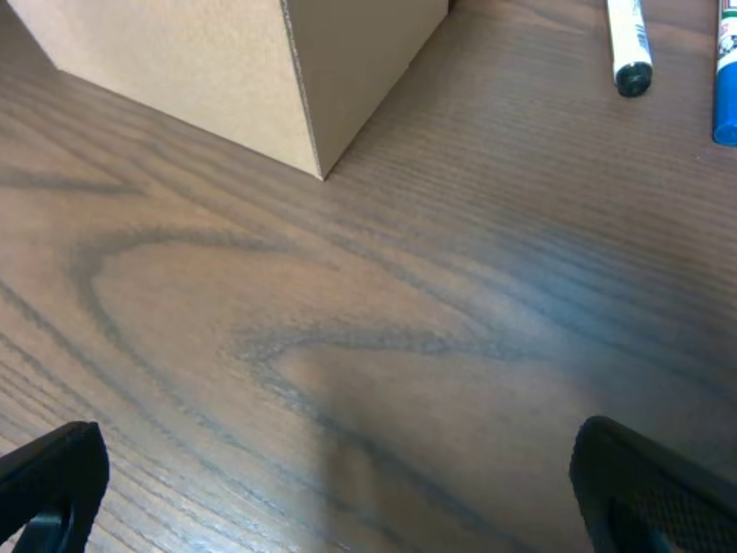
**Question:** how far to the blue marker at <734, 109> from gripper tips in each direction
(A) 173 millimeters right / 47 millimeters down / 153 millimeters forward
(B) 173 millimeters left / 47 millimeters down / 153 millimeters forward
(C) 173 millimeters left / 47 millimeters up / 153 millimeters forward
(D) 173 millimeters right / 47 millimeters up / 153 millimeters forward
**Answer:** D

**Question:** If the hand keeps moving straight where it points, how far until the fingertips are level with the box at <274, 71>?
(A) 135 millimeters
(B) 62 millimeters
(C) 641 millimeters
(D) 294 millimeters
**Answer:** A

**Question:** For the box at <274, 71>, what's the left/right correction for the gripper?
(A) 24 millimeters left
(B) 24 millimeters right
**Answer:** A

